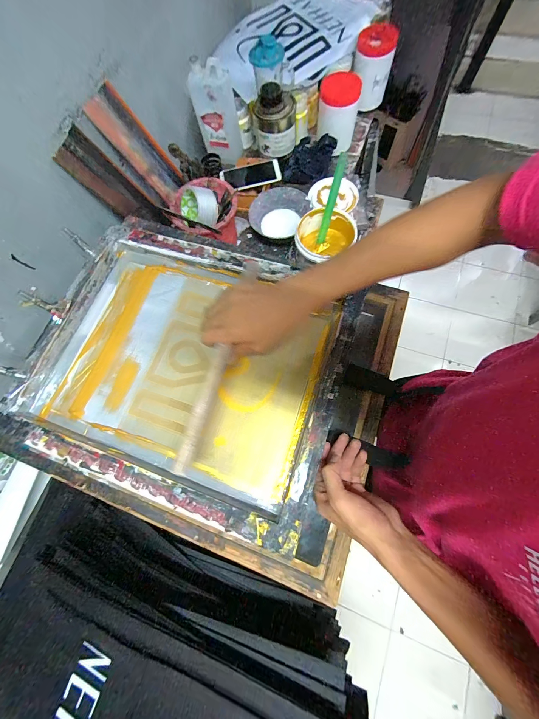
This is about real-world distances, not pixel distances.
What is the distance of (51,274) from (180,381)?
1.238 feet

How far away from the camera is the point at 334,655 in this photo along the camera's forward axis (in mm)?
365

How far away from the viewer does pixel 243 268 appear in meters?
0.458

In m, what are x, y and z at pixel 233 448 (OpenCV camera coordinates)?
(-0.056, 0.137, 0.402)

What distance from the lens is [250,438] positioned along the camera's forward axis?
40.6 cm

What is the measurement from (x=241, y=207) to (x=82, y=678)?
952 millimetres

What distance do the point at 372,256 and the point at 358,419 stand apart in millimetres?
248

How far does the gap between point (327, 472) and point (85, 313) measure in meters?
0.502

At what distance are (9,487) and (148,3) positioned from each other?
1.202 m

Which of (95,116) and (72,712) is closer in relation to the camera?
(72,712)

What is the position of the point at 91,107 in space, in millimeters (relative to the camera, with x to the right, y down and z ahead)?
(-354, -501, 517)

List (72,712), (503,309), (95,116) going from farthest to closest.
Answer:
(503,309)
(95,116)
(72,712)

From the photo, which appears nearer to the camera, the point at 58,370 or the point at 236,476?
the point at 236,476

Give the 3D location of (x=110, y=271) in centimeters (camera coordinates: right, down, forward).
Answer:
(-30.6, -16.9, 50.2)

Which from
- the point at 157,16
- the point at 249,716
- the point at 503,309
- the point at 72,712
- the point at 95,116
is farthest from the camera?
the point at 503,309

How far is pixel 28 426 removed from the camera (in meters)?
0.400

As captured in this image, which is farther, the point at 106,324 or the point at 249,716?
the point at 106,324

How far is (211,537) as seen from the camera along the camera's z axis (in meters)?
0.384

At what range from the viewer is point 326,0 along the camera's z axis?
72.3 centimetres

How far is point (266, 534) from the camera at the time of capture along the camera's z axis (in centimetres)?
33.0

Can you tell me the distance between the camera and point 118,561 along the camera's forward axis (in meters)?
0.392

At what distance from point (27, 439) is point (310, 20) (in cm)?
120.6

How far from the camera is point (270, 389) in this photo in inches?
16.58
